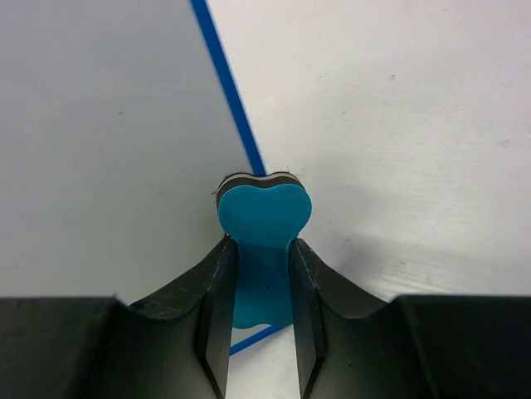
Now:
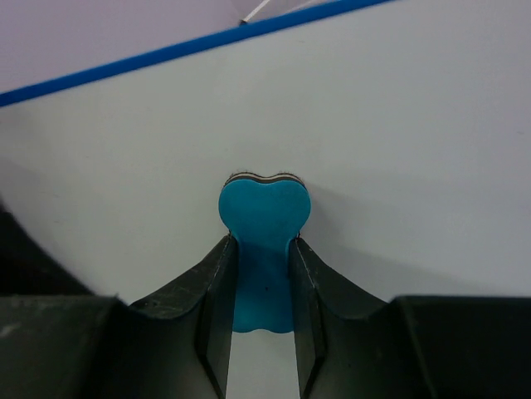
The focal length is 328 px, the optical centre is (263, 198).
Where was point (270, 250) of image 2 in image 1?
moved
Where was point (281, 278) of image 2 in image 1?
moved
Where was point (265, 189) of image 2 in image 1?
moved
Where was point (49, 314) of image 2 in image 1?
on the gripper
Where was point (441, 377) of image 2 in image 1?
on the gripper
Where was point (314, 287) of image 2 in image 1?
on the gripper
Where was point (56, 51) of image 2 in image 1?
out of view
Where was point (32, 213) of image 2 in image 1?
out of view
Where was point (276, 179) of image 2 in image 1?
moved
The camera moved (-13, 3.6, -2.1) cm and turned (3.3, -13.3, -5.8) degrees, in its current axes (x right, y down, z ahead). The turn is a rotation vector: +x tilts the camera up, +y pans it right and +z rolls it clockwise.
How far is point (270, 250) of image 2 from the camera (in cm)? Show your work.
In image 1: it moved, so can't triangulate
Depth by eye ≈ 13.7 cm
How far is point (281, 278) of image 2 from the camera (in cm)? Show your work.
In image 1: it moved, so can't triangulate
Depth by eye ≈ 14.1 cm
